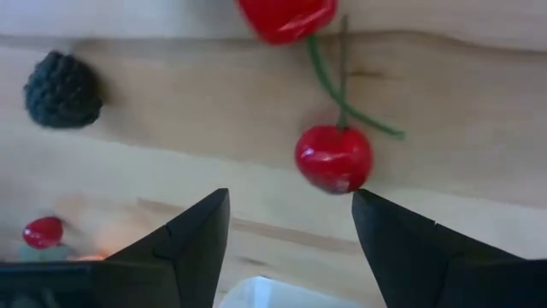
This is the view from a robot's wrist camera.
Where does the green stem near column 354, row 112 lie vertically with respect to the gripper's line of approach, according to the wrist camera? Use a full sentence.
The up/down offset of the green stem near column 354, row 112 from the tool axis, in the end effector's frame, is 3.7 centimetres up.

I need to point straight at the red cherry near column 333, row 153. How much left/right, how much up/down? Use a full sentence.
Aiming the tool tip at the red cherry near column 333, row 153 without moving forward requires 0.8 centimetres right and 2.6 centimetres up.

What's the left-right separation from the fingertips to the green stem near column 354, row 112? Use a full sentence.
With respect to the gripper tips, the lateral displacement of the green stem near column 354, row 112 is 1.6 centimetres right.

